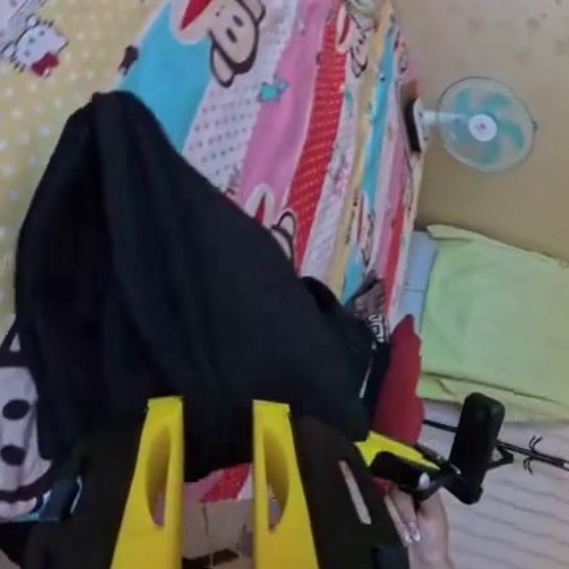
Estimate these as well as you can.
- How far into the scene is pixel 545,293, counting from the camera?
- approximately 1.81 meters
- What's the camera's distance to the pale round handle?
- can't see any pale round handle
- What's the camera depth reading for the fan?
- approximately 1.14 meters
